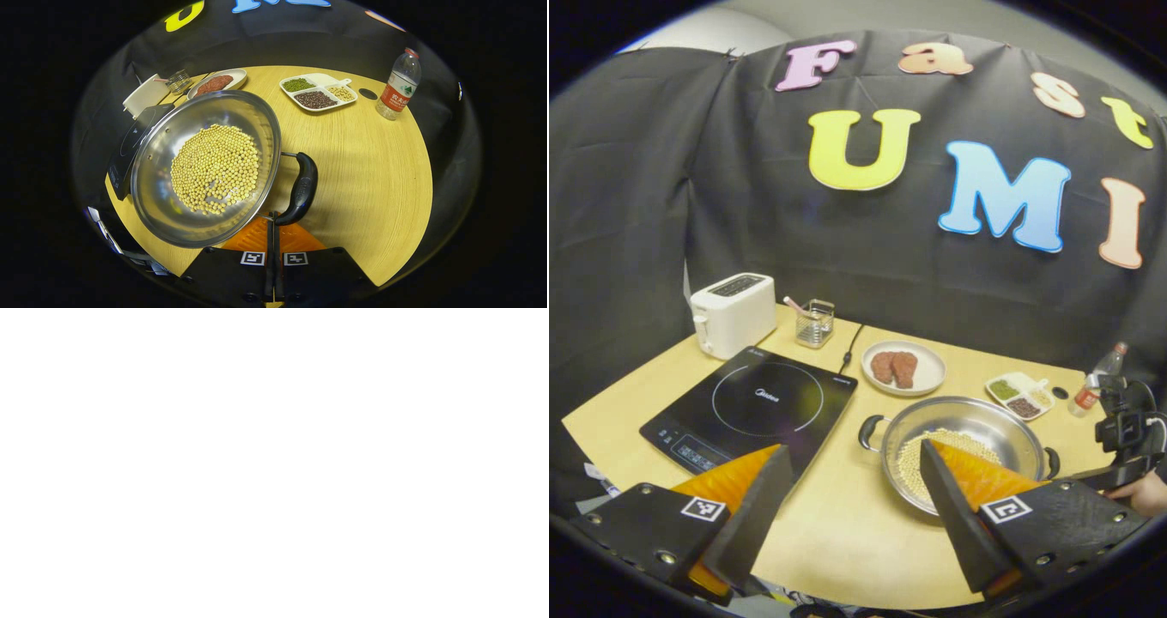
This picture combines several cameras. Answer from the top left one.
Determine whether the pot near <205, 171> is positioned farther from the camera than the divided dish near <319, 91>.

No

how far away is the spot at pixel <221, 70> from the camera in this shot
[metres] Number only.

0.470

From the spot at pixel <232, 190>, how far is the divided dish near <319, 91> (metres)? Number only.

0.283

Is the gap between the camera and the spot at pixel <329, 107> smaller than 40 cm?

Yes

